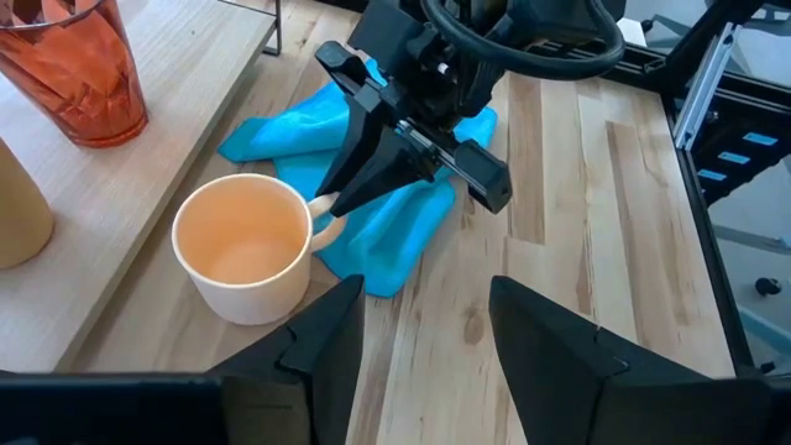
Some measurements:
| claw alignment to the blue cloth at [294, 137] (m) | 0.114 left; 0.002 up |
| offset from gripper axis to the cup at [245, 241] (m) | 0.136 left; 0.068 down |
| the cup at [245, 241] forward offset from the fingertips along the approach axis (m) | 0.207 |
